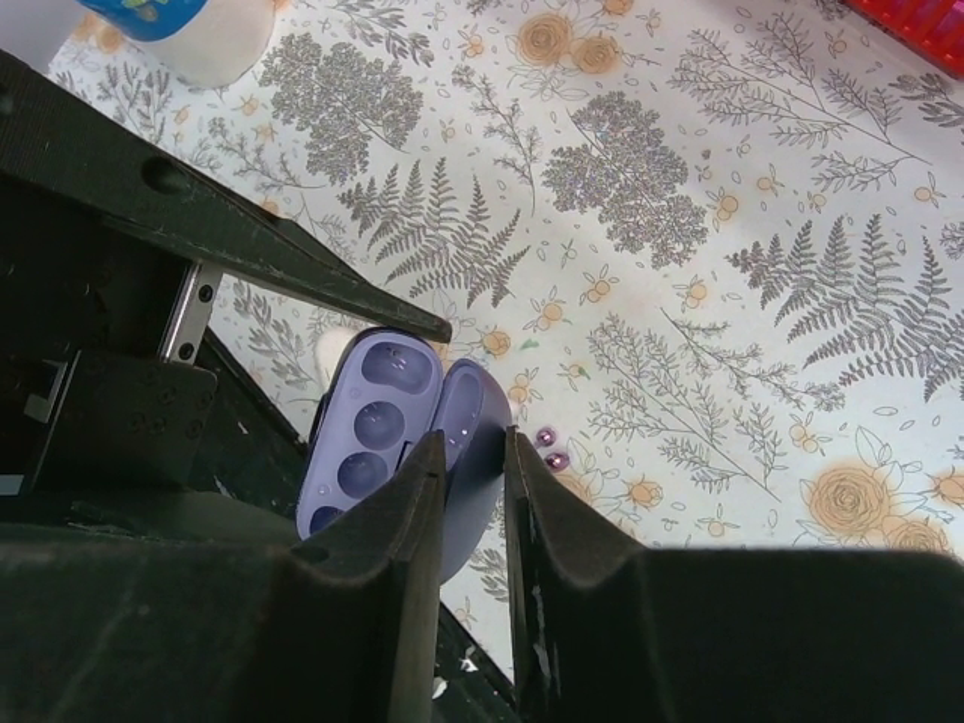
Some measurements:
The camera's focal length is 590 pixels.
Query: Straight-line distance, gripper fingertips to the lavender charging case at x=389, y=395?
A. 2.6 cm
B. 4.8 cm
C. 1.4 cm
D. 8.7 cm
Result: A.
